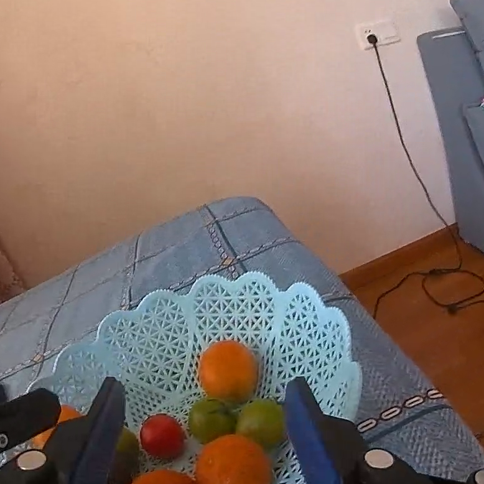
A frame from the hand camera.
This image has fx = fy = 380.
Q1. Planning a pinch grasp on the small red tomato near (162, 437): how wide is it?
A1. 0.027 metres

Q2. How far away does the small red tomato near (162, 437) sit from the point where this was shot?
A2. 0.214 metres

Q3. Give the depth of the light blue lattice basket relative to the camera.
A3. 0.288 metres

